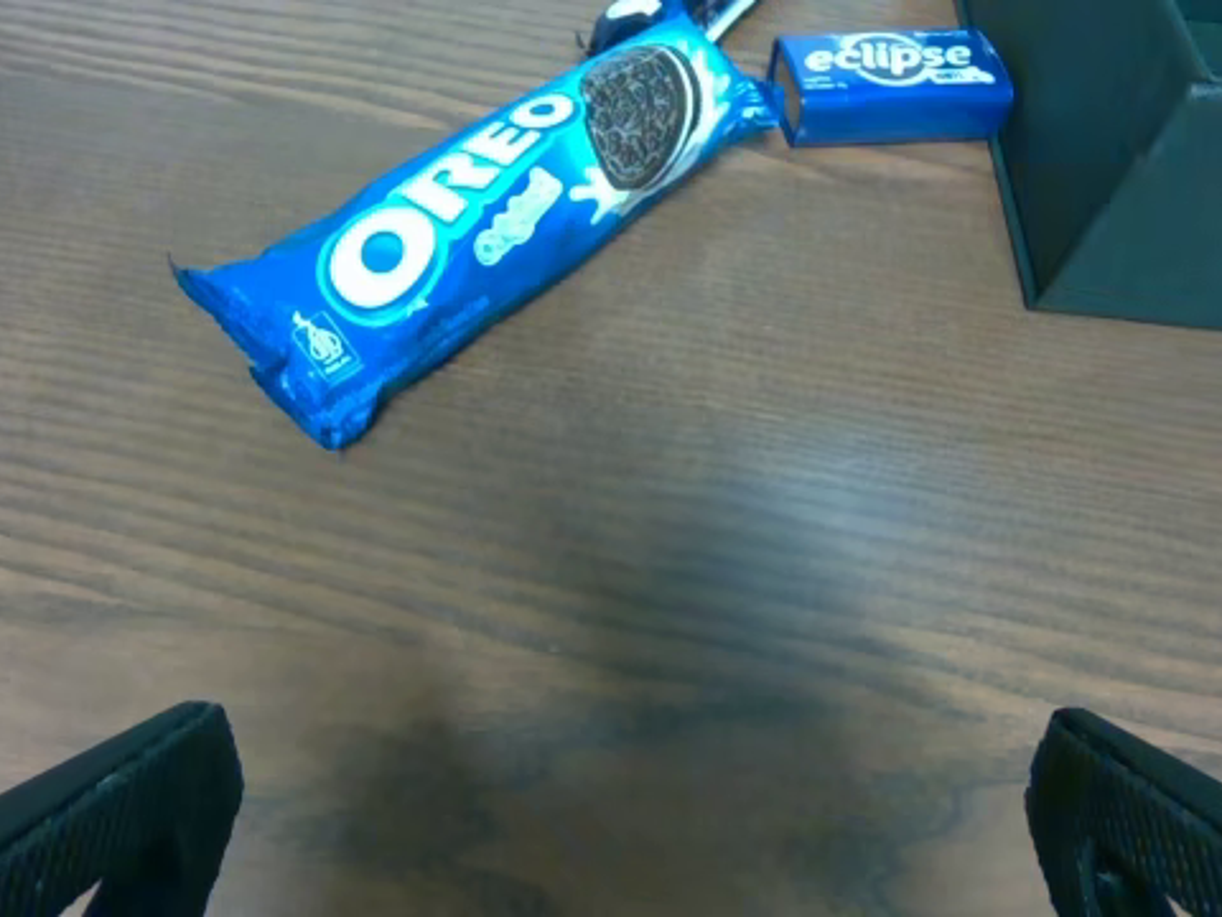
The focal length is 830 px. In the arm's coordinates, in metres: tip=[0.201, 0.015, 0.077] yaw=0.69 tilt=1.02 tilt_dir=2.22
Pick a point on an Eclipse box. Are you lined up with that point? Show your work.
Eclipse box: at (894, 85)
Spot straight below the gripper: (593, 853)
Gap right in the picture ~ 0.094 m
Gap up in the picture ~ 0.233 m
Picture right, in the arm's axes = (cos(yaw), sin(yaw)) = (cos(0.69), sin(0.69)) = (0.771, 0.637)
Picture up, in the arm's axes = (-sin(yaw), cos(yaw)) = (-0.637, 0.771)
Move = gap right * picture right + gap up * picture up = 0.094 * (0.771, 0.637) + 0.233 * (-0.637, 0.771) = (-0.076, 0.240) m
Target = tip + move = (0.201, 0.015) + (-0.076, 0.240) = (0.125, 0.255) m
Length of the move = sqrt((-0.076)**2 + 0.240**2) = 0.252 m
Lined up (within 0.02 m)? 0.252 >= 0.02, so no
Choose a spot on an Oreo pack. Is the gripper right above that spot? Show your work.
Oreo pack: at (472, 233)
Spot straight below the gripper: (593, 853)
Gap right in the picture ~ -0.036 m
Gap up in the picture ~ 0.140 m
Picture right, in the arm's axes = (cos(yaw), sin(yaw)) = (cos(0.69), sin(0.69)) = (0.771, 0.637)
Picture up, in the arm's axes = (-sin(yaw), cos(yaw)) = (-0.637, 0.771)
Move = gap right * picture right + gap up * picture up = -0.036 * (0.771, 0.637) + 0.140 * (-0.637, 0.771) = (-0.117, 0.085) m
Target = tip + move = (0.201, 0.015) + (-0.117, 0.085) = (0.084, 0.100) m
Length of the move = sqrt((-0.117)**2 + 0.085**2) = 0.145 m
Lined up (within 0.02 m)? 0.145 >= 0.02, so no
